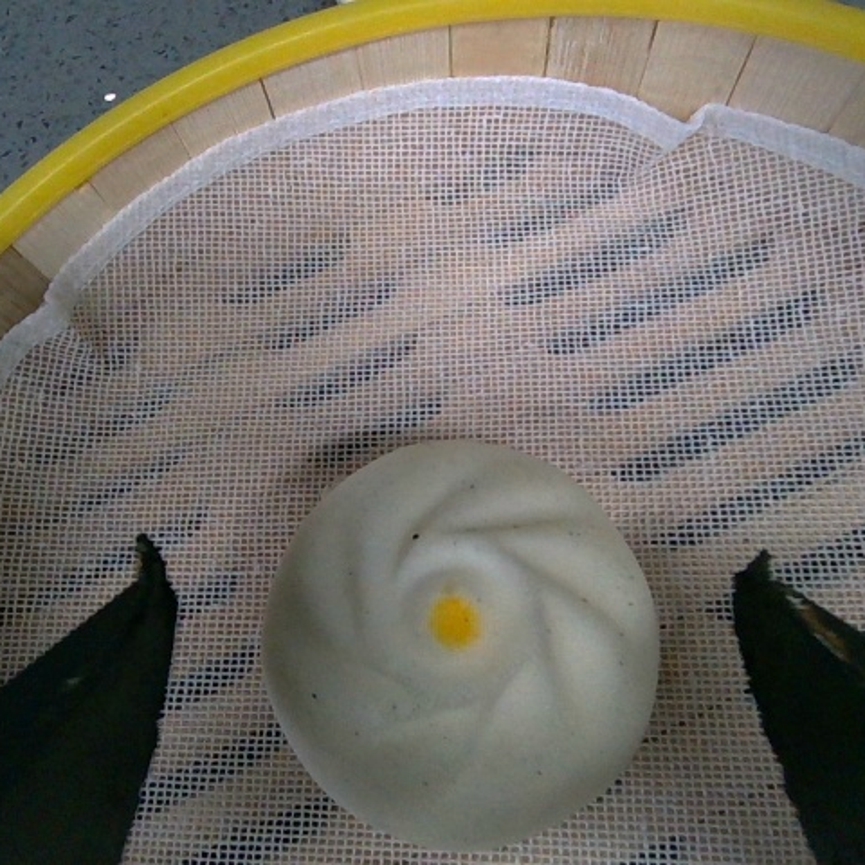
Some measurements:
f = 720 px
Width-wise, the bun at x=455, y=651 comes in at 5 cm.
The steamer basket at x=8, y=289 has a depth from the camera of 12 cm.
